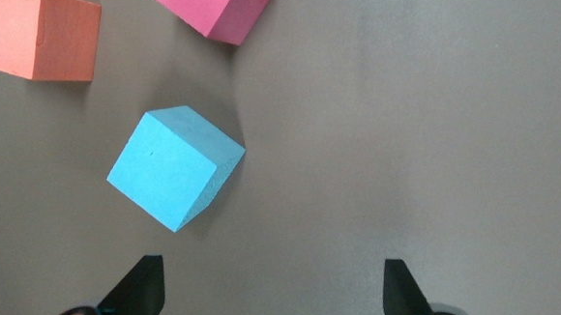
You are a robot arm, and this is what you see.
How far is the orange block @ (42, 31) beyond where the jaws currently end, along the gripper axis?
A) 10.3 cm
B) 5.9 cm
A) 10.3 cm
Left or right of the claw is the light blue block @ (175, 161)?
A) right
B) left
B) left
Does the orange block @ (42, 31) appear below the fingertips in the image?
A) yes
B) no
B) no
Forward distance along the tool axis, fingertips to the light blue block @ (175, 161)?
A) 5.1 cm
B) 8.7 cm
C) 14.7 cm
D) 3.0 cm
B) 8.7 cm
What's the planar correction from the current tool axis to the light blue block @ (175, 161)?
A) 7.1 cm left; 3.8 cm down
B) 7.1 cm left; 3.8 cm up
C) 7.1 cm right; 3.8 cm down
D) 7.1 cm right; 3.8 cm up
B) 7.1 cm left; 3.8 cm up
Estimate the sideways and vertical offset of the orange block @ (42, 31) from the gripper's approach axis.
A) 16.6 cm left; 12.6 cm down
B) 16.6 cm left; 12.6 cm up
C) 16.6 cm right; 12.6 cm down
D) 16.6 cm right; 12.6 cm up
B) 16.6 cm left; 12.6 cm up
